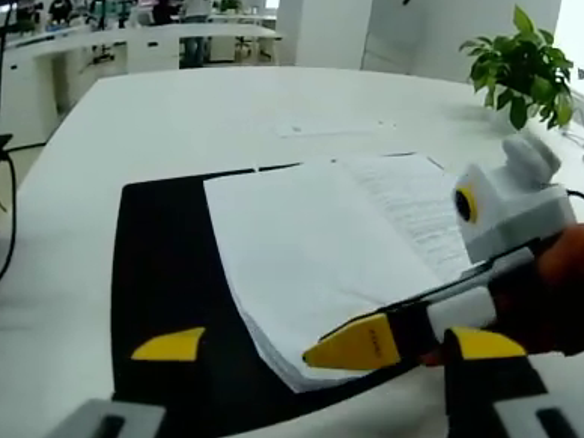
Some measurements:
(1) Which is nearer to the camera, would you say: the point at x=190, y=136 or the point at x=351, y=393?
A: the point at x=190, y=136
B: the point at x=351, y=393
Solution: B
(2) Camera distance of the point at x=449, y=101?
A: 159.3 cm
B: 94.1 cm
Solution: B
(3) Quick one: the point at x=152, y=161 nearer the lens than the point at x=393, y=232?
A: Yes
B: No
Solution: B
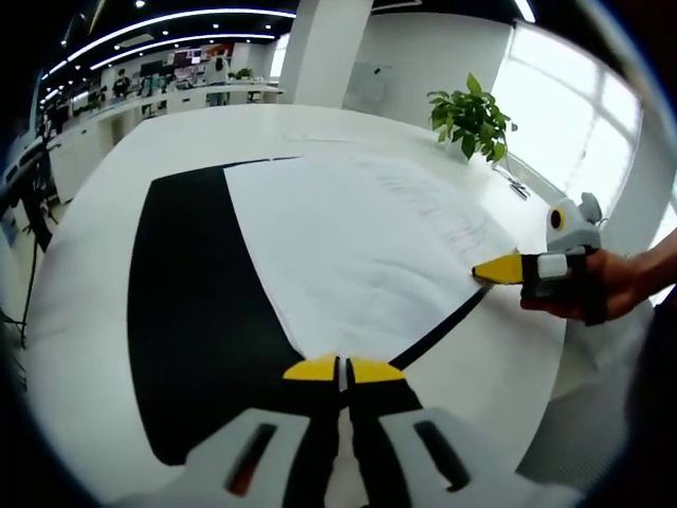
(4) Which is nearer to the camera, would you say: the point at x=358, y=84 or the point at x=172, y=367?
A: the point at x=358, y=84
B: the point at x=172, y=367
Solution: B
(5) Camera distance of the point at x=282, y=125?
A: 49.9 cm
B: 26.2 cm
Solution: A
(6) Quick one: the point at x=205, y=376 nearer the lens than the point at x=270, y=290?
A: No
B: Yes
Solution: B
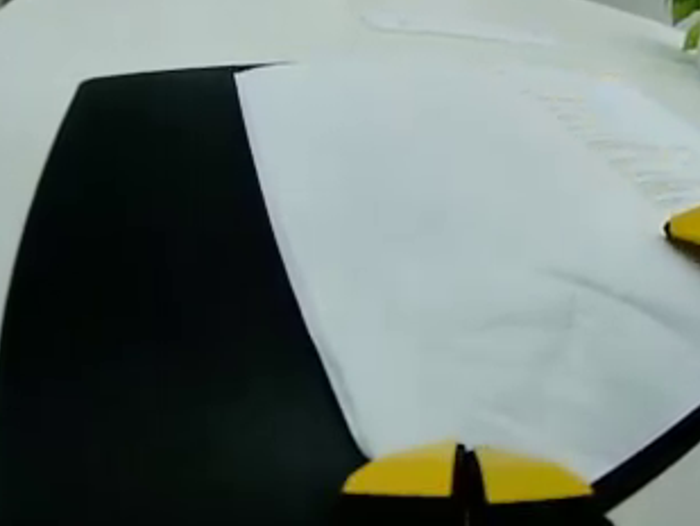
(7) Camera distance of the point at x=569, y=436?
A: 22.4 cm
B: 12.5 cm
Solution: B
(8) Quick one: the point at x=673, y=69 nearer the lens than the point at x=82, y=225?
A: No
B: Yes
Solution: A
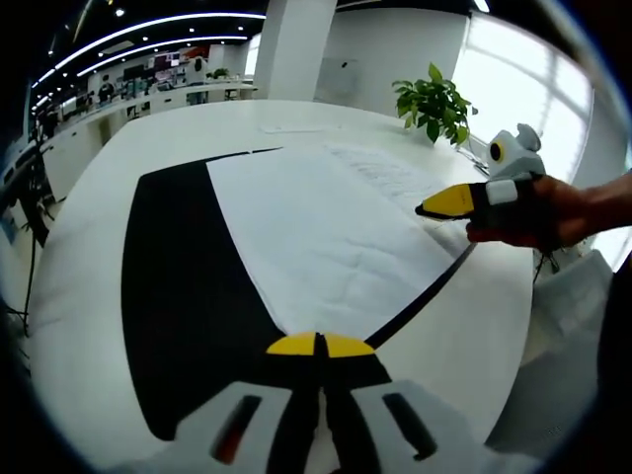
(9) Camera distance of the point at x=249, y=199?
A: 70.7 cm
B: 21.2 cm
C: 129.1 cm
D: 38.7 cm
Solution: B
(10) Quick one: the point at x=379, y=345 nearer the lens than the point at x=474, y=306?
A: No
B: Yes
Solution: B
